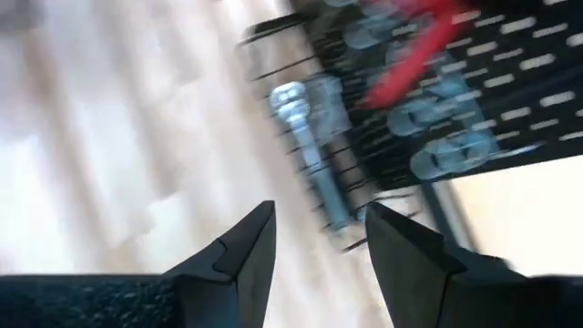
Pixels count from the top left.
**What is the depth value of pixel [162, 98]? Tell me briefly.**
37.8 centimetres, roughly.

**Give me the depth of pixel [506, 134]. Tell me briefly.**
Maybe 20.6 centimetres.

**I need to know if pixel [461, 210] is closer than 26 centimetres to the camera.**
No

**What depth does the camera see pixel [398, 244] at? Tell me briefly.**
Looks like 7.8 centimetres.

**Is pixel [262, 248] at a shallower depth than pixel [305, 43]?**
Yes

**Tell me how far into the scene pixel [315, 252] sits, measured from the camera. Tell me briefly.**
Close to 39.0 centimetres.

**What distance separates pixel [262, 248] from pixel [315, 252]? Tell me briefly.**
roughly 32.8 centimetres

